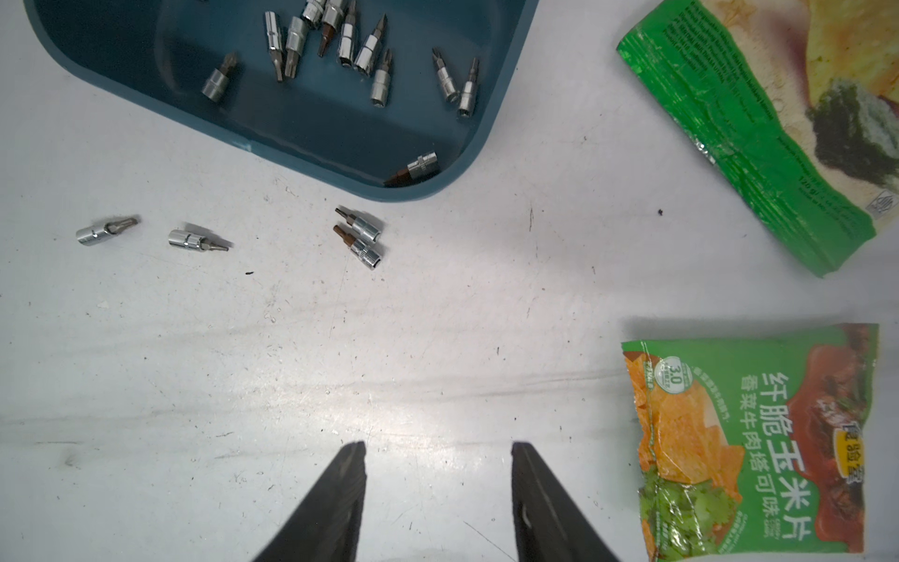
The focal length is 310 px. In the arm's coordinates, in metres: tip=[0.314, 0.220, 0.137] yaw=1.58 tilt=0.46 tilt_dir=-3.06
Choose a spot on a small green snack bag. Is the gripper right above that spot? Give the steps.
Small green snack bag: pixel (754, 410)
Spot straight below the gripper: (448, 359)
Error right in the image ≈ 0.183 m
Error up in the image ≈ -0.020 m
Image right, in the arm's axes = (cos(yaw), sin(yaw)) = (cos(1.58), sin(1.58)) = (-0.009, 1.000)
Image up, in the arm's axes = (-sin(yaw), cos(yaw)) = (-1.000, -0.009)
Move = error right × image right + error up × image up = 0.183 × (-0.009, 1.000) + (-0.020) × (-1.000, -0.009) = (0.018, 0.183) m
New position = tip + move = (0.314, 0.220) + (0.018, 0.183) = (0.332, 0.403) m
Length of the move = √(0.018² + 0.183²) = 0.184 m
Lined up (within 0.02 m)? 0.184 ≥ 0.02, so no
